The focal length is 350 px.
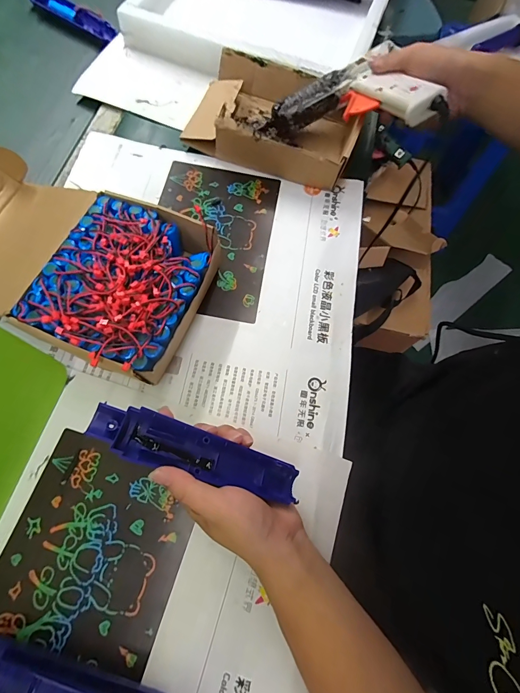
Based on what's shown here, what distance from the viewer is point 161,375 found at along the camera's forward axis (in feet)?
1.167

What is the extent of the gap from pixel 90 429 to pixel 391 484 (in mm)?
345

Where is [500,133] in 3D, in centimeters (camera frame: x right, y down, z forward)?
(27.0, -24.0, 39.2)

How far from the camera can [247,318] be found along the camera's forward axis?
387mm

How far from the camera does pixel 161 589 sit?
292mm

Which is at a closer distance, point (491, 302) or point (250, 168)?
point (250, 168)

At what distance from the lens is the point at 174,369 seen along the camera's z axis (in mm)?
362

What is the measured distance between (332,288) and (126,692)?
0.395 meters

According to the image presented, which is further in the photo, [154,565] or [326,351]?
[326,351]

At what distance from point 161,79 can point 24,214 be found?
29.1 centimetres

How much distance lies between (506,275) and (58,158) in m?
1.402

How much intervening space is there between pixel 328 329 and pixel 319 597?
0.243 metres

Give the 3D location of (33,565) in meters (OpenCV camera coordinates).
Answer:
(-0.189, 0.183, 0.290)

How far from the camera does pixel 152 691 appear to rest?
10.15 inches

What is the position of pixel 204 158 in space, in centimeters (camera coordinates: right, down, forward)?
(-7.4, -25.0, 46.1)

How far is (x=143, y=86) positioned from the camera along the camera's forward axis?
19.50 inches

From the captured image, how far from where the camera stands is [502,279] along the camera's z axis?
1244 mm

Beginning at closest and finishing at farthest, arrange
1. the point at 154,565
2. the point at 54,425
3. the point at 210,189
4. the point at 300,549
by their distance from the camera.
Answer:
the point at 300,549, the point at 154,565, the point at 54,425, the point at 210,189

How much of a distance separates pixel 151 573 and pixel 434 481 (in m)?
0.323

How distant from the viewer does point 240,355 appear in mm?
372

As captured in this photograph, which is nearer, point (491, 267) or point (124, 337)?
point (124, 337)

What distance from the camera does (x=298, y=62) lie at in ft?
1.544

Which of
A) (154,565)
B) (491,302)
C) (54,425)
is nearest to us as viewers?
(154,565)
